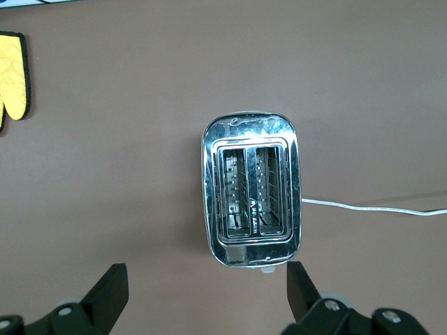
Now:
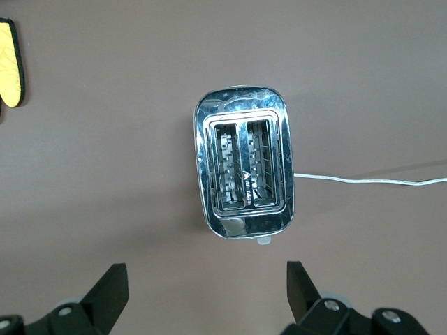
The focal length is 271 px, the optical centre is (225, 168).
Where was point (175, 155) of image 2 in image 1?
[179, 175]
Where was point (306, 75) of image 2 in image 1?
[314, 100]
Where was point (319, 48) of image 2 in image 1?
[328, 74]
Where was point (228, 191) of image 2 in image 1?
[231, 214]
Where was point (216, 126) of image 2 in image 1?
[224, 151]
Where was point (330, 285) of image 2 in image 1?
hidden
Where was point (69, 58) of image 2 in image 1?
[77, 73]
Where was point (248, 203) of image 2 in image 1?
[254, 231]
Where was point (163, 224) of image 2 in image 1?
[162, 245]
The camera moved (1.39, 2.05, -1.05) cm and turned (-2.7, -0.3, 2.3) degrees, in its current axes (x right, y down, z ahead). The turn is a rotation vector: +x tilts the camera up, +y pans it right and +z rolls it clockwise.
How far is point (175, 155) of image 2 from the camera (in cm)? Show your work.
Same point in image 1: (179, 175)
Lens distortion: small
Corrected for the turn = (179, 175) rotated by (2.7, 0.3, -2.3) degrees = (181, 164)
Disparity in y = 164 − 155 = 9 px, too small to triangulate
Depth ≈ 61.2 cm
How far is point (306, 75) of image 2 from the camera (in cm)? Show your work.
Same point in image 1: (314, 100)
Lens distortion: small
Corrected for the turn = (314, 100) rotated by (2.7, 0.3, -2.3) degrees = (314, 83)
Disparity in x = 314 − 306 = 8 px, too small to triangulate
Depth ≈ 59.6 cm
